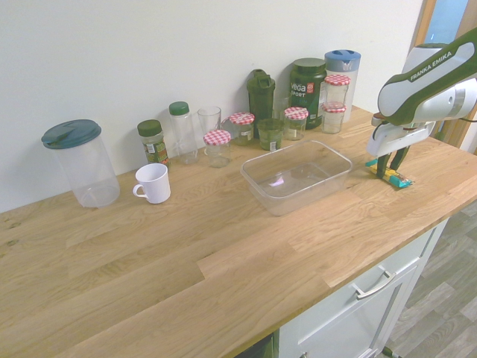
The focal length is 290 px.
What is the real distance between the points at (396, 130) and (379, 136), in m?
0.04
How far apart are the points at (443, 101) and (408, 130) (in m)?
0.17
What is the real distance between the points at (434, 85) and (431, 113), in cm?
10.0
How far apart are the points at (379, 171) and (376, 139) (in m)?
0.14
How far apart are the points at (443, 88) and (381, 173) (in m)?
0.36
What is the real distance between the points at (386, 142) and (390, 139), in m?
0.01
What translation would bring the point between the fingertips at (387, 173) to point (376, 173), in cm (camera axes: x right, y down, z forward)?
-3.5, 0.0, -1.1
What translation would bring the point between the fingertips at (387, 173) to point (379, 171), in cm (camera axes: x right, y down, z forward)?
-3.4, -0.4, -2.6
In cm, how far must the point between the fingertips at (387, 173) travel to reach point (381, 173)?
4.4
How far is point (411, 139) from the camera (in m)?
0.75
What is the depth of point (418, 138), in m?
0.77
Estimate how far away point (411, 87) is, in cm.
52.6
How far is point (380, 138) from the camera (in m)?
0.70
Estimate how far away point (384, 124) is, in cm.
69.2
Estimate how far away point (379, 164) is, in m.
0.79
